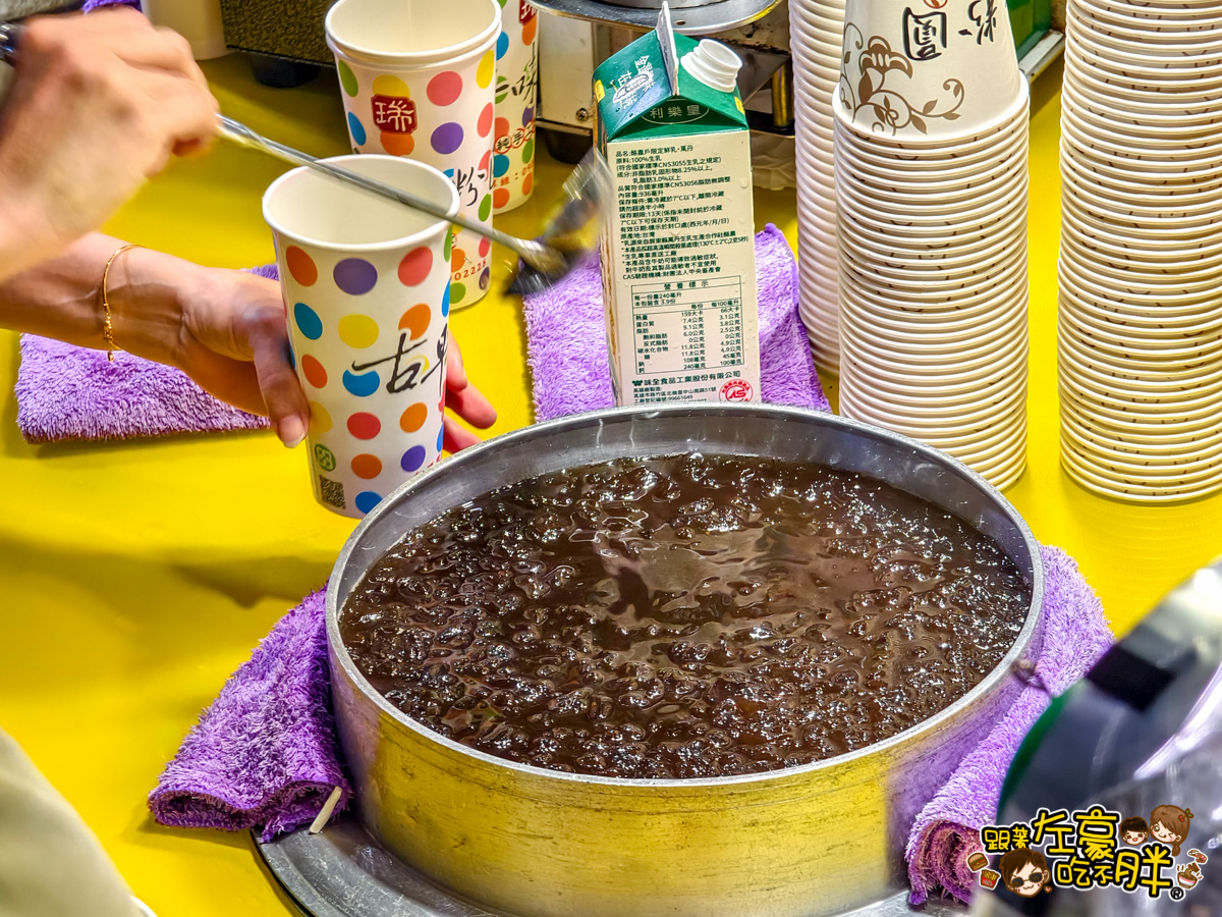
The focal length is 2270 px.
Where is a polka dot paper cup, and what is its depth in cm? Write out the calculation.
Location: (366, 322)
Endpoints: (355, 158), (375, 505)
Size in the image = √((375 − 355)² + (505 − 158)²) = 348 px
Actual size ≈ 15.9 cm
Distance = focal length × actual size ÷ size in the image = 2270 × 15.9 ÷ 348 = 103.7 cm
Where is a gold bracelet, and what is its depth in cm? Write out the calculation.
Location: (106, 304)
Endpoints: (106, 360), (118, 246)
Size in the image = √((118 − 106)² + (360 − 246)²) = 115 px
Actual size ≈ 5.9 cm
Distance = focal length × actual size ÷ size in the image = 2270 × 5.9 ÷ 115 = 116.5 cm
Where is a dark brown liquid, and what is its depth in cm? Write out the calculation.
Location: (682, 617)
Endpoints: (340, 628), (1029, 598)
Size in the image = √((1029 − 340)² + (628 − 598)²) = 690 px
Actual size ≈ 30.1 cm
Distance = focal length × actual size ÷ size in the image = 2270 × 30.1 ÷ 690 = 99.0 cm
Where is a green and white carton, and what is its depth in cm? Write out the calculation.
Location: (678, 224)
Endpoints: (664, 7), (689, 399)
Size in the image = √((689 − 664)² + (399 − 7)²) = 393 px
Actual size ≈ 19.7 cm
Distance = focal length × actual size ÷ size in the image = 2270 × 19.7 ÷ 393 = 113.8 cm
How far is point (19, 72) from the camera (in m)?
0.901
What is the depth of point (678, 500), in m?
1.073
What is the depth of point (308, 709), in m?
0.991
